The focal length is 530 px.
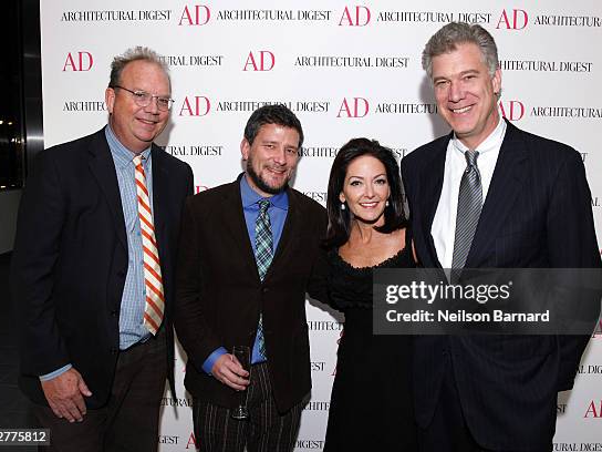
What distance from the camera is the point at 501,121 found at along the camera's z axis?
2105mm

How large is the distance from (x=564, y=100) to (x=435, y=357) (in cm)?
233

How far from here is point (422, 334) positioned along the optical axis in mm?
2193

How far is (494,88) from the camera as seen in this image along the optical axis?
6.74ft

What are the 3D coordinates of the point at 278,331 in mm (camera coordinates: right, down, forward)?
(-103, 484, 2446)

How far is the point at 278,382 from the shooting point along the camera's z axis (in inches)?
95.5

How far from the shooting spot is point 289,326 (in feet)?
8.21

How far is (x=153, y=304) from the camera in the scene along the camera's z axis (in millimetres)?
2409

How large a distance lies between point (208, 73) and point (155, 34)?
43 centimetres

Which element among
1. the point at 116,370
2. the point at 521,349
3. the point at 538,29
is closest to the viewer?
the point at 521,349

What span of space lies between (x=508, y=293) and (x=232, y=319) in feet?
3.86

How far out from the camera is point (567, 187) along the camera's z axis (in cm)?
188

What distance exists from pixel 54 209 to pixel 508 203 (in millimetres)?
1772

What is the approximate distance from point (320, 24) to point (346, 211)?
1532 millimetres

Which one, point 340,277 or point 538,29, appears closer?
point 340,277

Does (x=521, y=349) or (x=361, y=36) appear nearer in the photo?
(x=521, y=349)

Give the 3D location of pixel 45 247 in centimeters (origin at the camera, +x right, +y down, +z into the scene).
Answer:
(-104, 9, 220)

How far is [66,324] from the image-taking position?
2318 mm

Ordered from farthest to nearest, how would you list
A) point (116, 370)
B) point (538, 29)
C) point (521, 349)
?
point (538, 29), point (116, 370), point (521, 349)

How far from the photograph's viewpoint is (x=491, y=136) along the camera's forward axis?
2.05m

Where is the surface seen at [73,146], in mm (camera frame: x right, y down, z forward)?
(-988, -344, 2343)

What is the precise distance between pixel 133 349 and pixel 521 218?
68.8 inches

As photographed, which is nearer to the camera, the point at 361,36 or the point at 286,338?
the point at 286,338
